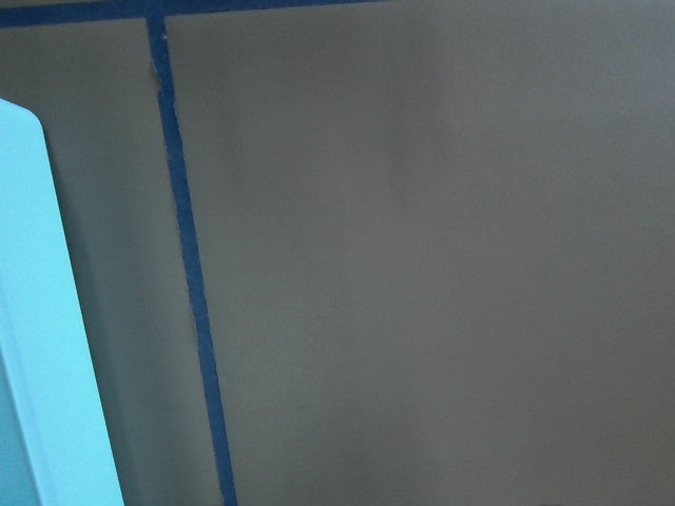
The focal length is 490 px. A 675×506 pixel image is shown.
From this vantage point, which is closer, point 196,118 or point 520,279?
point 196,118

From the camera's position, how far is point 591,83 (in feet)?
1.02

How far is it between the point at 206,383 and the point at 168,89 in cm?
18.4

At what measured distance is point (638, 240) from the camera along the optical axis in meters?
0.34

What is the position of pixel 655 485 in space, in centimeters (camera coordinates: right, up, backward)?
(24.3, -18.0, -37.2)

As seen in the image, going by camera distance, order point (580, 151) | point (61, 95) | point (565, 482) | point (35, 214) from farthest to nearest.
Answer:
point (565, 482), point (580, 151), point (61, 95), point (35, 214)

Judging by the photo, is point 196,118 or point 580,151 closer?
point 196,118

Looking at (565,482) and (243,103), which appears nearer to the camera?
(243,103)

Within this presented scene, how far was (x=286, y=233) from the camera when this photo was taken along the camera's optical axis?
30.6 centimetres

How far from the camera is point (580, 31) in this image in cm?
30.6

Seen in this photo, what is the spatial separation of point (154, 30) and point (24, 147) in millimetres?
97

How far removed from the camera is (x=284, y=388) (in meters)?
0.32

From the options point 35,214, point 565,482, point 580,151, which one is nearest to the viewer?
point 35,214

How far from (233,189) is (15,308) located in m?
0.13

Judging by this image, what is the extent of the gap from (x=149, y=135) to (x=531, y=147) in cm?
23.7

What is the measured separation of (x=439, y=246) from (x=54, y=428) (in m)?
0.23

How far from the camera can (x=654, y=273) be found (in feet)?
1.12

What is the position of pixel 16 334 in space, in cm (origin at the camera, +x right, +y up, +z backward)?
(-13.7, -3.5, -20.7)

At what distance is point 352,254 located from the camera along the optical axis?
1.029 feet

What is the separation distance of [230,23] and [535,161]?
0.21m

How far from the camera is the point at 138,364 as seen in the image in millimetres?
309

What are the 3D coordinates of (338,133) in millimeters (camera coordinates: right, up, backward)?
(0, 73, -299)

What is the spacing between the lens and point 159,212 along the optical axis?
11.62 inches
